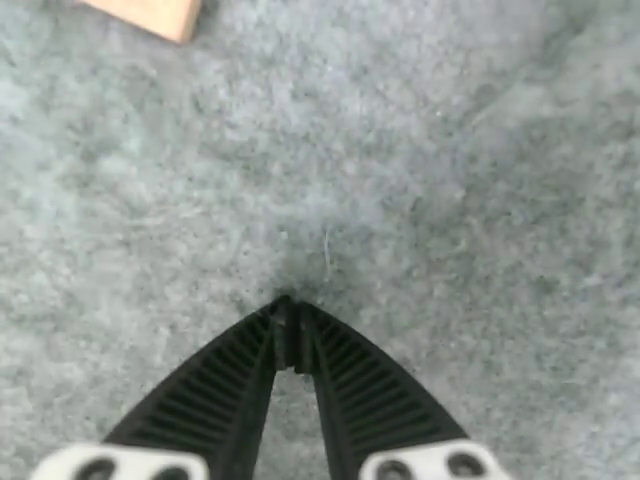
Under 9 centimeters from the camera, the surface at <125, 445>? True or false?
True
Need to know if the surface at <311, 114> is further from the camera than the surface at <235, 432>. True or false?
True
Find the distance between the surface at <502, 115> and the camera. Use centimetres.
The surface at <502, 115> sits about 10.3 centimeters away.
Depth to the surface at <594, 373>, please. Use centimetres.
Roughly 12.3 centimeters from the viewpoint.
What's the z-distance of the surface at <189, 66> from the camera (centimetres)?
9.9 centimeters from the camera.
